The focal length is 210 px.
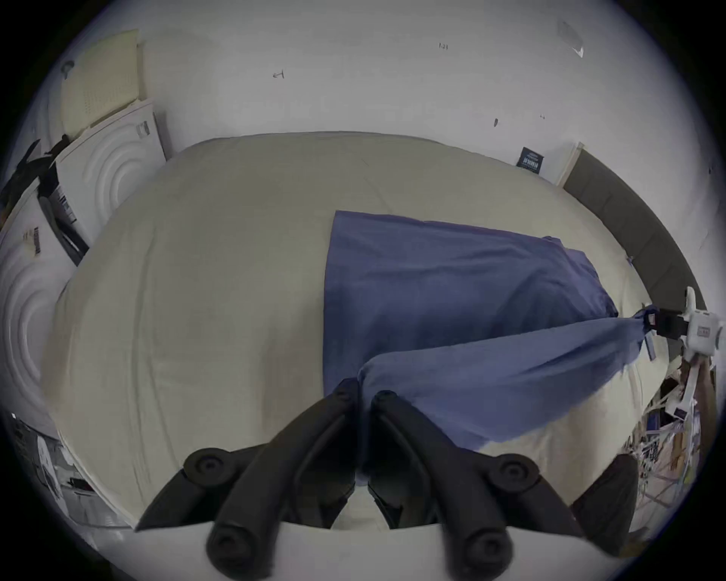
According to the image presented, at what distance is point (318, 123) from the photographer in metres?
0.721

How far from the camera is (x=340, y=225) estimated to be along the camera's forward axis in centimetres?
30.4

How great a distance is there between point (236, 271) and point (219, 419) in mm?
180

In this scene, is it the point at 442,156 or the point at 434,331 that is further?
the point at 442,156

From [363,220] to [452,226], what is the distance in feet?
0.485

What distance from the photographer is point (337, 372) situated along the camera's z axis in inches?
7.51

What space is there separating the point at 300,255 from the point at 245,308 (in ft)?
0.318

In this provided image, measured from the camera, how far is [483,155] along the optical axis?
0.824 m

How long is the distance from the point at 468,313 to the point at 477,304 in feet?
0.062

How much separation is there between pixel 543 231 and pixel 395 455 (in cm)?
59.9

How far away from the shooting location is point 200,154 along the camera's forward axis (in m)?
0.543

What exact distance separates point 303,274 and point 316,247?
4.8cm

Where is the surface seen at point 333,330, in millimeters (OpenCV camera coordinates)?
(-31, 40, 214)

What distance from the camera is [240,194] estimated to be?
0.353 metres

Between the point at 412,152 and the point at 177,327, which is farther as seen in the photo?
the point at 412,152

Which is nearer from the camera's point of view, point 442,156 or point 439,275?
point 439,275

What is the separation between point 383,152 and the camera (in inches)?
21.73

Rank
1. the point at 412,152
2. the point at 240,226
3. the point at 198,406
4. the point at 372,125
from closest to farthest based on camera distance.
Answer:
the point at 198,406, the point at 240,226, the point at 412,152, the point at 372,125

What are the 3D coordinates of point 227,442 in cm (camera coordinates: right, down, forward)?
(-12.6, 14.1, 14.0)

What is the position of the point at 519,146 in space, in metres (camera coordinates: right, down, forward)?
(0.813, -0.754, 0.752)

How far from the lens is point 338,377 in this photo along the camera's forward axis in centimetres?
18.8

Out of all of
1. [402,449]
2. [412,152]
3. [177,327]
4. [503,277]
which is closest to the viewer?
[402,449]

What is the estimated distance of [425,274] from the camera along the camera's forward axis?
0.256m
